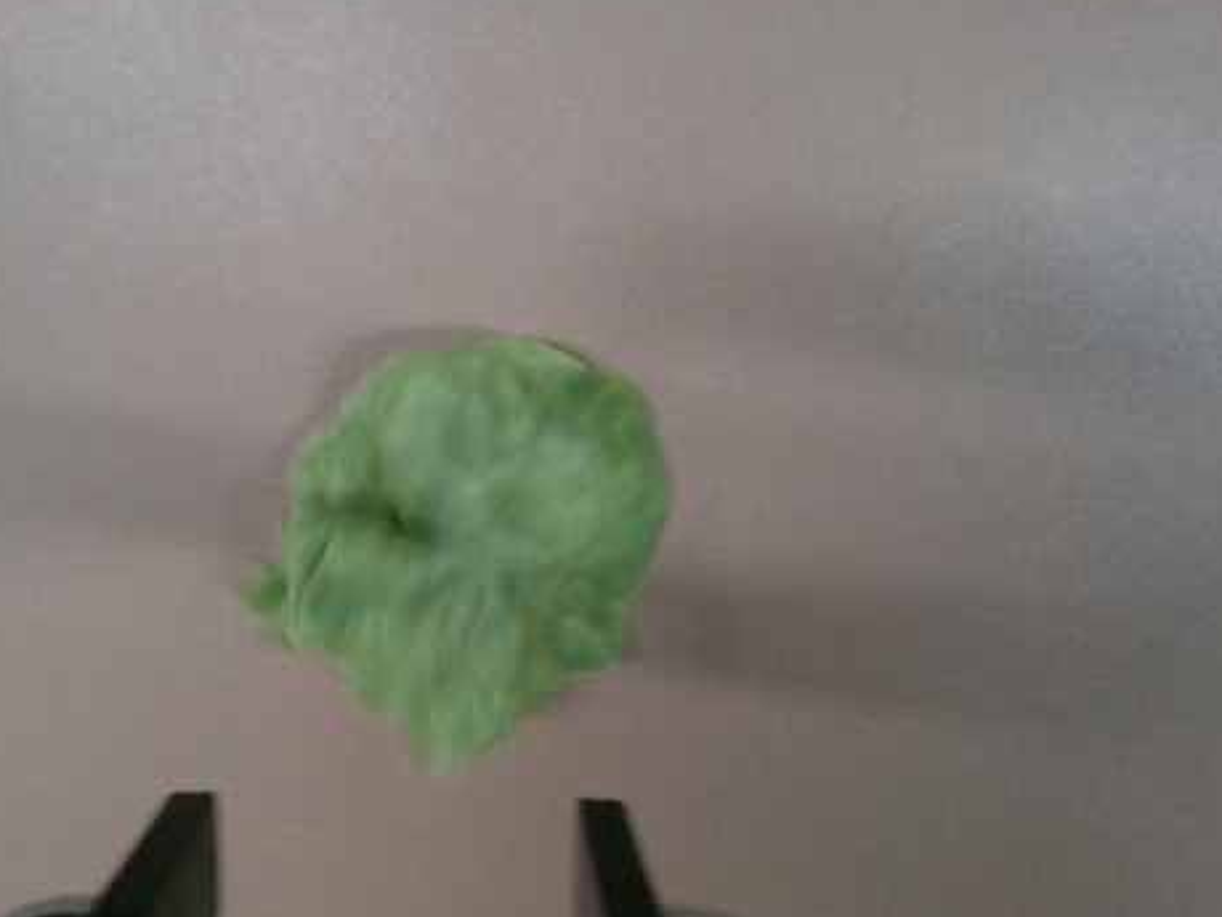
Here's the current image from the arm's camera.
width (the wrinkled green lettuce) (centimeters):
10.6
